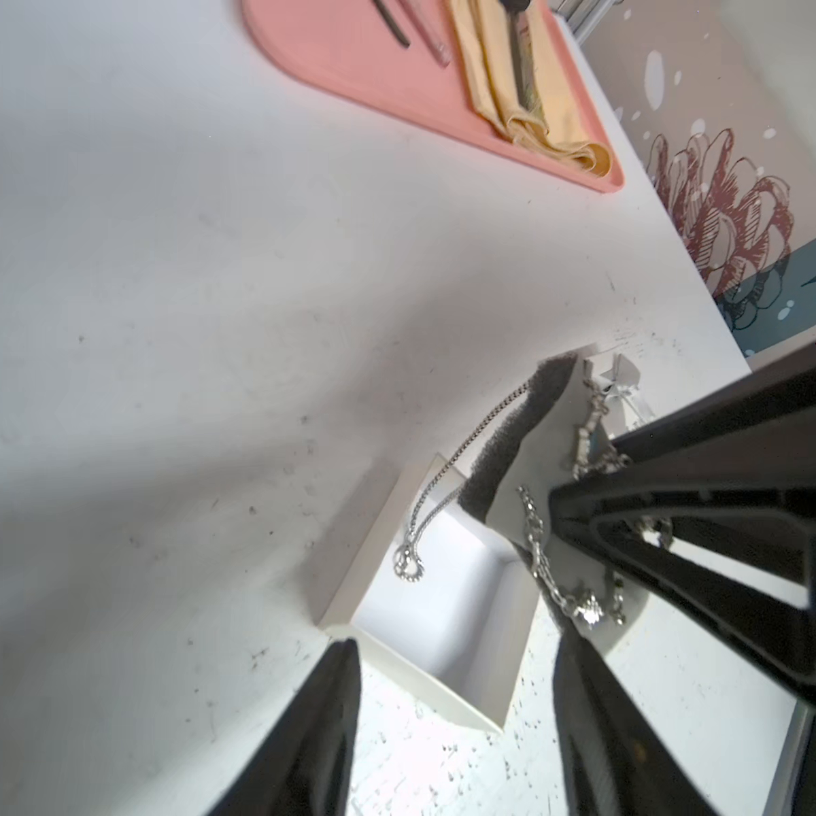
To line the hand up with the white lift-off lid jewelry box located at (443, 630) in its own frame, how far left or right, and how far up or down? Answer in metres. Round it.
left 0.01 / down 0.09

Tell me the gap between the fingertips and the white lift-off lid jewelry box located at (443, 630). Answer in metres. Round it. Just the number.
0.11

